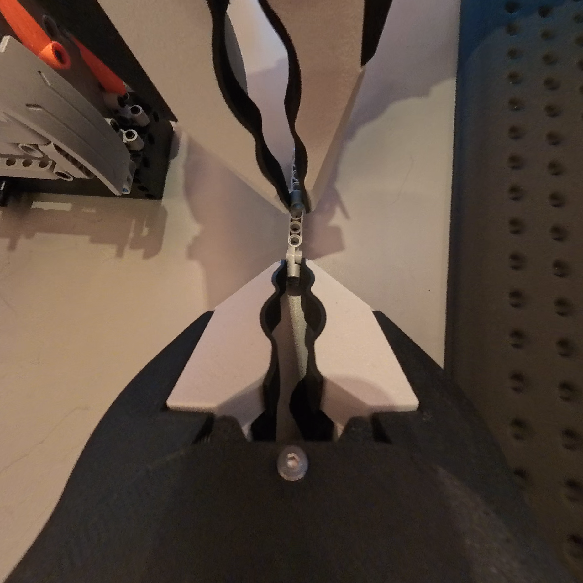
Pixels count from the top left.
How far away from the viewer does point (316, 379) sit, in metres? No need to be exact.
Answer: 0.07 metres.
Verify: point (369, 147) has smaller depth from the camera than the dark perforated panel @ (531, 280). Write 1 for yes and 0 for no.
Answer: 0
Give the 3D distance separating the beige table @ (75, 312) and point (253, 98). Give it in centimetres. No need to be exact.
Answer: 19 centimetres.
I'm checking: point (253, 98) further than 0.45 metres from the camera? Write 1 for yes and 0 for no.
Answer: 0
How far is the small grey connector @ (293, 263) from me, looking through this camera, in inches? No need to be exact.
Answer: 5 inches.
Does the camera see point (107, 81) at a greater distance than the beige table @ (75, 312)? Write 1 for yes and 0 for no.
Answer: 0
